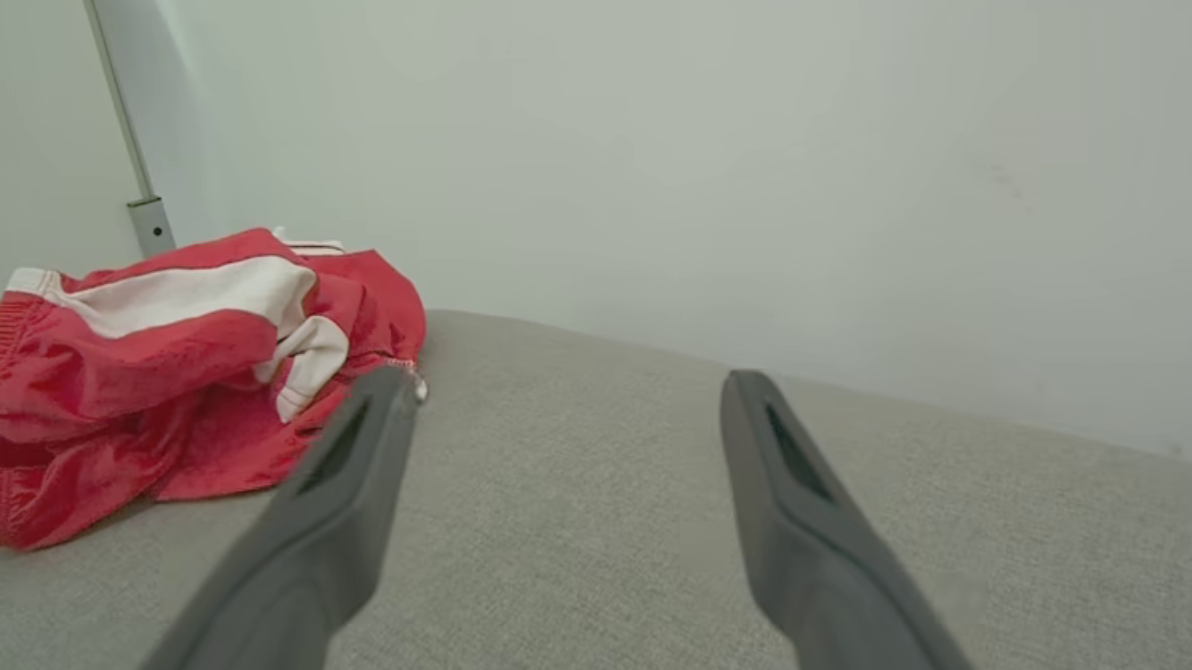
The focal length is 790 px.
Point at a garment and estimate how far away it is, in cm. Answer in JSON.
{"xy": [169, 375], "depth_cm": 35.1}
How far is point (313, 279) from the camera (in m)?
0.399
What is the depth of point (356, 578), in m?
0.085
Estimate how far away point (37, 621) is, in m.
0.309
